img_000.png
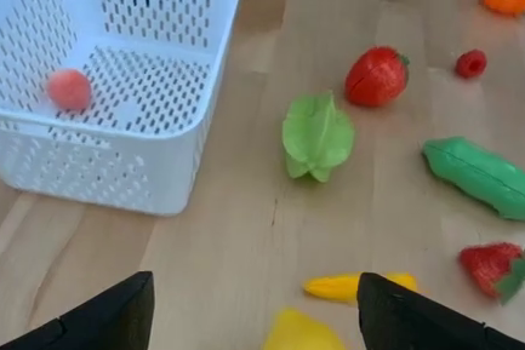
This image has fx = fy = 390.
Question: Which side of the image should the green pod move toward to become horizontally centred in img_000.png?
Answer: left

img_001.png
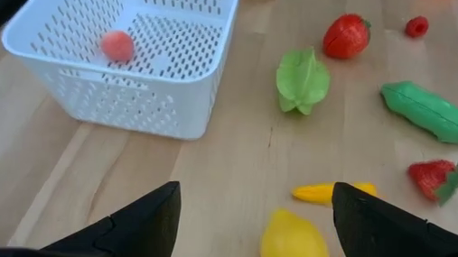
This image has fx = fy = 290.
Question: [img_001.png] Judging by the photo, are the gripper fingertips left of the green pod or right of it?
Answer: left

